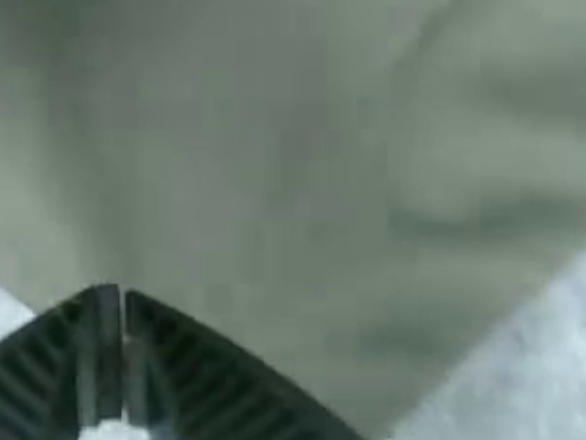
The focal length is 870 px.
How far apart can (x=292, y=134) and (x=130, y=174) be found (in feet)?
0.121

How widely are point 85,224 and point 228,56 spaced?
0.165 feet

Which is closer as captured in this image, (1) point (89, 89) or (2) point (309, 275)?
(1) point (89, 89)

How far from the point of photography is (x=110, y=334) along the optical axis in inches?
4.90

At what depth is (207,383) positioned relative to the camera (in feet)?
0.363

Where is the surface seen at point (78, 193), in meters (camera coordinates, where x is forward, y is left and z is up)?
(0.191, 0.048, 0.006)

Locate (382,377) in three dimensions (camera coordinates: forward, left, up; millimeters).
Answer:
(217, -21, -37)

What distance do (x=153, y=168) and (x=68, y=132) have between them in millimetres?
20

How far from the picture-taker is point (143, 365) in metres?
0.118

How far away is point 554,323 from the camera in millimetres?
215

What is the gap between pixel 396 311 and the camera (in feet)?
0.690

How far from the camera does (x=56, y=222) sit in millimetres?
193

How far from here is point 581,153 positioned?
0.653 ft

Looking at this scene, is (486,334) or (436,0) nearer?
(436,0)

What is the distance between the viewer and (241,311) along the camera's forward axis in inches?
8.13

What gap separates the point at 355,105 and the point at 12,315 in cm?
9.3
